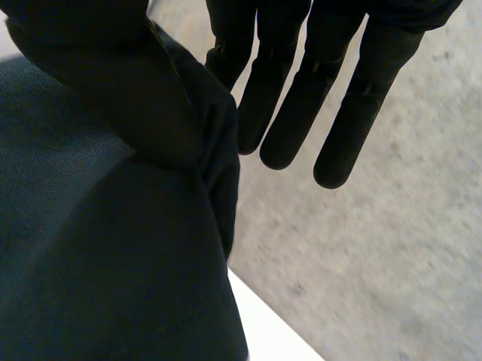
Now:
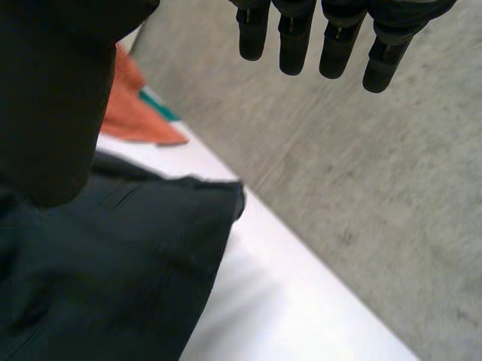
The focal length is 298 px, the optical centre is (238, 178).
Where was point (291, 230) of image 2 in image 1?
[247, 284]
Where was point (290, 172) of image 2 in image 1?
[242, 229]
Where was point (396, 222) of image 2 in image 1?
[337, 270]
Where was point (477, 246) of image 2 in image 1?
[405, 288]
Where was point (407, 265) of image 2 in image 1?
[352, 312]
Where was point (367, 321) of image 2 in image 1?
out of view
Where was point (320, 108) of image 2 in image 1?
[264, 170]
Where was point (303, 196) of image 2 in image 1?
[255, 251]
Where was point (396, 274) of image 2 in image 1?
[343, 321]
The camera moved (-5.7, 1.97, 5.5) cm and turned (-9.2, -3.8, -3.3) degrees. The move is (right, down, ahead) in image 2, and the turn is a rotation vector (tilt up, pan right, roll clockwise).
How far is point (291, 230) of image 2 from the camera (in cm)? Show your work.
Match in image 1: (247, 284)
Lens distortion: small
Corrected for the turn = (247, 284) rotated by (9.2, 3.8, 3.3) degrees = (262, 234)
Disparity in x = 262 - 291 = -29 px
Pixels from centre = 262 - 238 = 24 px
Depth = (focal length · move right - pixels from centre · move ahead) / disparity = (298 · (-5.7) - 24 · 5.5) / (-29) = (-1698.6 - 132) / (-29) = -1830.6 / (-29) = 63.1 cm
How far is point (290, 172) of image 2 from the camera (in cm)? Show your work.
Match in image 1: (242, 229)
Lens distortion: small
Corrected for the turn = (242, 229) rotated by (9.2, 3.8, 3.3) degrees = (260, 181)
Disparity in x = 260 - 290 = -30 px
Pixels from centre = 260 - 238 = 22 px
Depth = (focal length · move right - pixels from centre · move ahead) / disparity = (298 · (-5.7) - 22 · 5.5) / (-30) = (-1698.6 - 121) / (-30) = -1819.6 / (-30) = 60.7 cm
